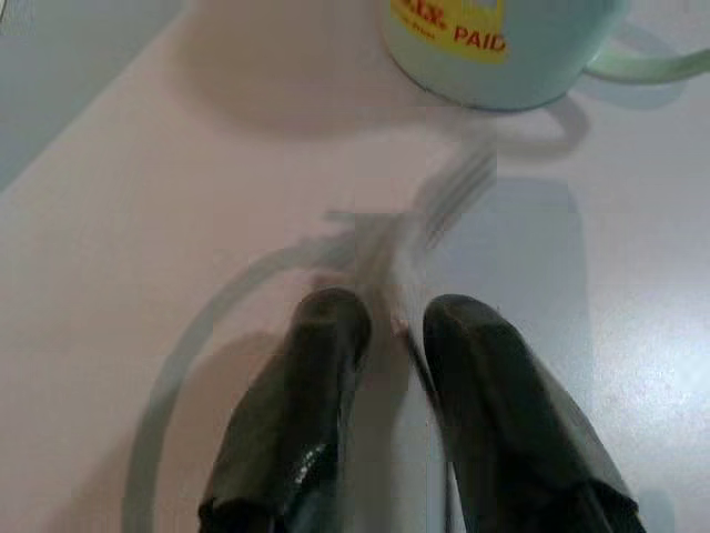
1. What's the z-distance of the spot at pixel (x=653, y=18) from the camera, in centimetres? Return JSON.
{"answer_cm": 18.1}
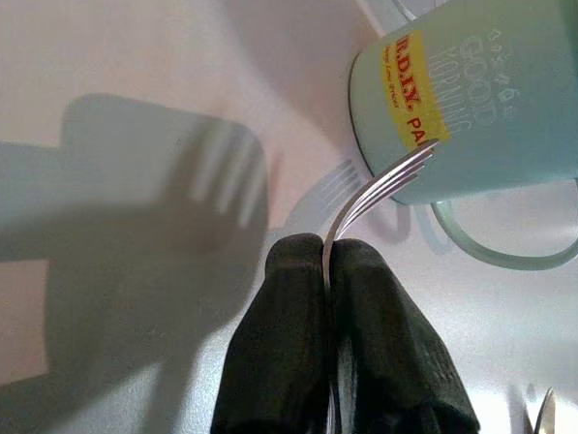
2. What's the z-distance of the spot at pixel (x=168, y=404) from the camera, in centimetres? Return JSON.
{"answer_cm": 9.3}
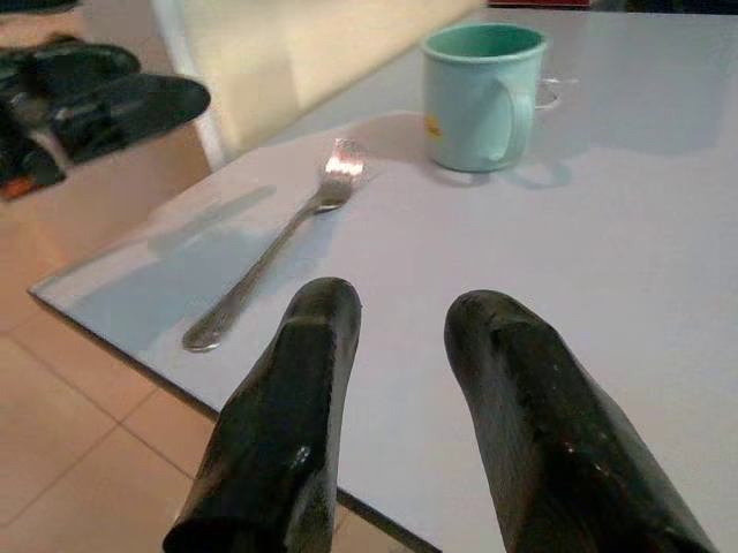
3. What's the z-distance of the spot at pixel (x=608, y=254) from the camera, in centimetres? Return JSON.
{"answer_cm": 25.9}
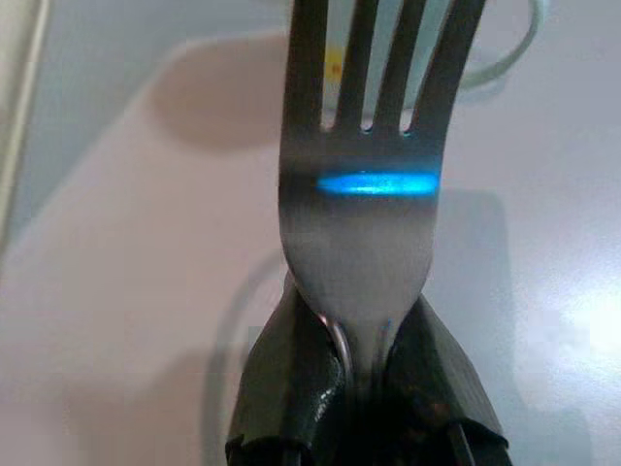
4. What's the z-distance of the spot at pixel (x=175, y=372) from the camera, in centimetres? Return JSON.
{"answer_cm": 14.7}
